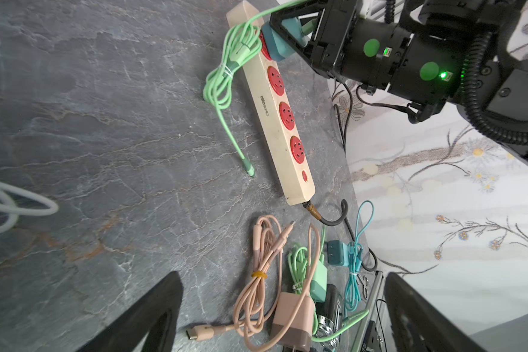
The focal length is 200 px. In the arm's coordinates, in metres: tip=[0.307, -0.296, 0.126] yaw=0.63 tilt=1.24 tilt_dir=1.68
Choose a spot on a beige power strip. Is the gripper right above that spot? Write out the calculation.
Beige power strip: at (261, 68)
Spot straight below the gripper: (165, 285)
Gap right in the image ≈ 0.027 m
Gap up in the image ≈ 0.218 m
Image right, in the arm's axes = (cos(yaw), sin(yaw)) = (cos(0.63), sin(0.63)) = (0.808, 0.589)
Image up, in the arm's axes = (-sin(yaw), cos(yaw)) = (-0.589, 0.808)
Move = gap right * image right + gap up * image up = 0.027 * (0.808, 0.589) + 0.218 * (-0.589, 0.808) = (-0.107, 0.192) m
New position = tip + move = (0.307, -0.296) + (-0.107, 0.192) = (0.200, -0.104) m
Distance to move = sqrt((-0.107)^2 + 0.192^2) = 0.220 m
Lined up (within 0.02 m)? 0.220 >= 0.02, so no
